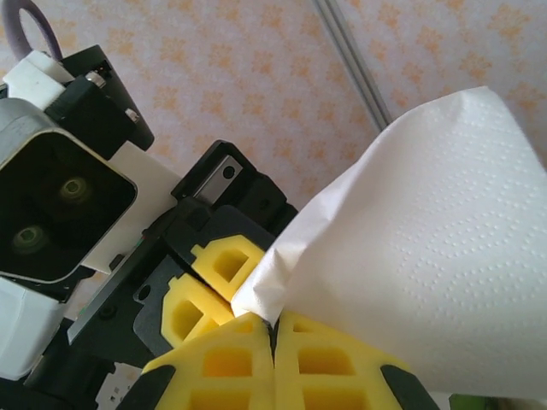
Looking through the camera, the spot at pixel (38, 167) is about 9 cm away.
The estimated depth of the spot at pixel (390, 265) from the camera is 10 cm.
The spot at pixel (279, 13) has a depth from the camera of 71 cm.
Seen from the camera, the spot at pixel (274, 343) lies at a depth of 7 cm.
The spot at pixel (136, 102) sits 65 cm from the camera.
The camera sees the spot at pixel (91, 156) at a depth of 10 cm.
A string stretched from the spot at pixel (411, 142) to the spot at pixel (91, 156) would measure 10 cm.
